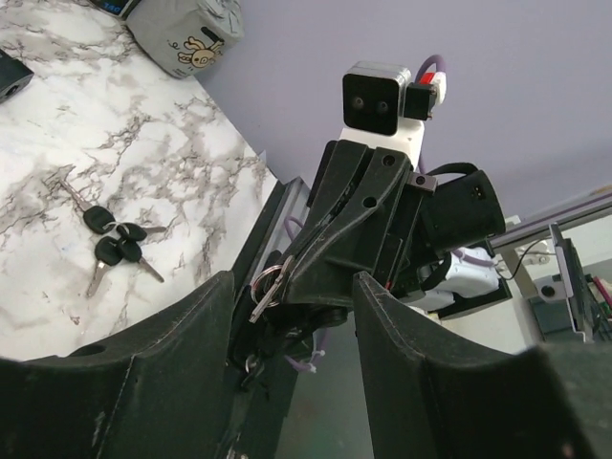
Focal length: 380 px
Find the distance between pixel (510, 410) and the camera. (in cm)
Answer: roughly 3.9 cm
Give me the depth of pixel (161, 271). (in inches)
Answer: roughly 15.9 in
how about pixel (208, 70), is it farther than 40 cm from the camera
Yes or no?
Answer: yes
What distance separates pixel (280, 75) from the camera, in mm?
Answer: roughly 623 mm
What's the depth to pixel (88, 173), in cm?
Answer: roughly 37.8 cm
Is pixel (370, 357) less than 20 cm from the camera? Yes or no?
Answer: yes
